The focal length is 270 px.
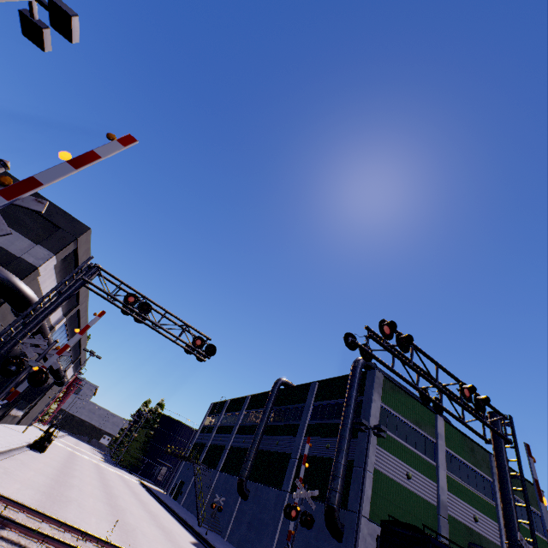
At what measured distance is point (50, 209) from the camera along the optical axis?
15.5m

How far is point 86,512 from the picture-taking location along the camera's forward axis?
45.1ft

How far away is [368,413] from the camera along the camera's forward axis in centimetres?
2134

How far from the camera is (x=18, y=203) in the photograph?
4621 mm

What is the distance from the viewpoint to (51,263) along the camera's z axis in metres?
15.0

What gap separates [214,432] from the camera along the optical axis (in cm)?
4403

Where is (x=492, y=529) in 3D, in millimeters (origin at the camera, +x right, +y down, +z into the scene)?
(18352, 21440, 22984)

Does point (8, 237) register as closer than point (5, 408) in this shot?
Yes

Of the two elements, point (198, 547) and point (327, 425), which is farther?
point (327, 425)

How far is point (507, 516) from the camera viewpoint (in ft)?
30.8

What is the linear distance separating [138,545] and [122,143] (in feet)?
55.6

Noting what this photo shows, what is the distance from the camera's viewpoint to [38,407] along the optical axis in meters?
39.5

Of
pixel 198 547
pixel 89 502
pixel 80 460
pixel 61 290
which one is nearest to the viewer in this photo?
pixel 61 290

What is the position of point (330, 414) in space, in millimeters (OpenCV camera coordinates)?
(5221, 12916, 25125)

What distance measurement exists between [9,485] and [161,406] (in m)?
59.3

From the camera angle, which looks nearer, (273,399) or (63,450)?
(273,399)

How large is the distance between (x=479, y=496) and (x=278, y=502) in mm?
17553

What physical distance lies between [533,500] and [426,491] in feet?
55.8

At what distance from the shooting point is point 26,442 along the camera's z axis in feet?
79.4

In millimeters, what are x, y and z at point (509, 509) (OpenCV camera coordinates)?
(8116, 8145, 9461)

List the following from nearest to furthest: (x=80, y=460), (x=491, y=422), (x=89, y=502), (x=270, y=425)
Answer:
(x=491, y=422) < (x=89, y=502) < (x=270, y=425) < (x=80, y=460)

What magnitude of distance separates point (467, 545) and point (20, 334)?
107 ft

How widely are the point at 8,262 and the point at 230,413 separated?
38.0 metres
